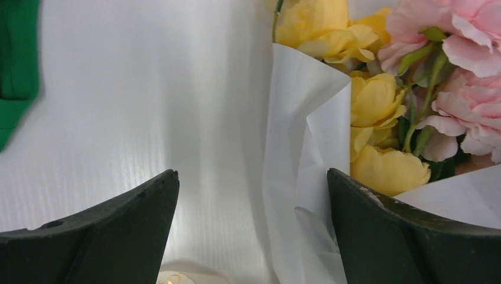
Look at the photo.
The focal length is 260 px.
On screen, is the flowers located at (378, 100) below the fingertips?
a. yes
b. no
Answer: b
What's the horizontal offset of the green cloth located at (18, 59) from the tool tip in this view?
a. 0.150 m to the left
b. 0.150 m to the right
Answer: a
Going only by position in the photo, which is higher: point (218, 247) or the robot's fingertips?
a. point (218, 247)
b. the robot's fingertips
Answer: b
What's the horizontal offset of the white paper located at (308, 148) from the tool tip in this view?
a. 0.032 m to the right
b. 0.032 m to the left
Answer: a
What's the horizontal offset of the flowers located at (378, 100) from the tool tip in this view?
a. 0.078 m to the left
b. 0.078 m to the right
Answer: b
